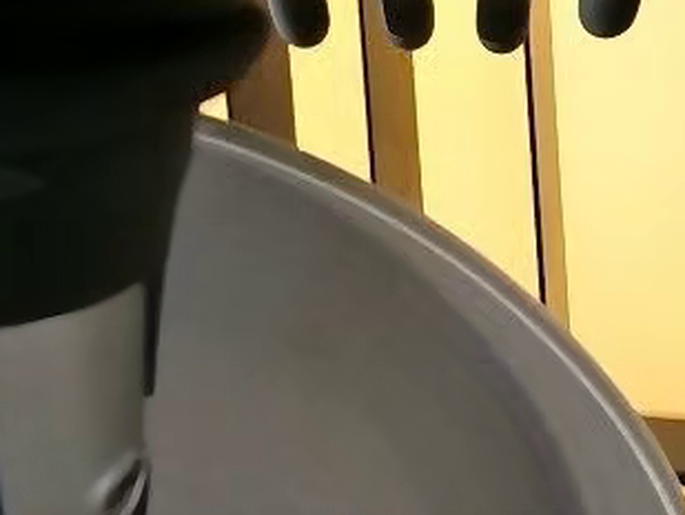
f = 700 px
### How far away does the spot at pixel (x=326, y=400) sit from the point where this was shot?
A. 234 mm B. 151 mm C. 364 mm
B

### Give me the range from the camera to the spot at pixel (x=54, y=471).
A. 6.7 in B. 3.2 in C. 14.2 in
B

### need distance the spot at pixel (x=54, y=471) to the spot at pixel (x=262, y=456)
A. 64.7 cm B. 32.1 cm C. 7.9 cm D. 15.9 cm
C

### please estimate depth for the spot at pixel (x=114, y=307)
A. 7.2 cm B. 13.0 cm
A

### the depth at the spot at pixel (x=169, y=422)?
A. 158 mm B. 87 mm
A

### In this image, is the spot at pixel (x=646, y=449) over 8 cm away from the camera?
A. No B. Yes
B

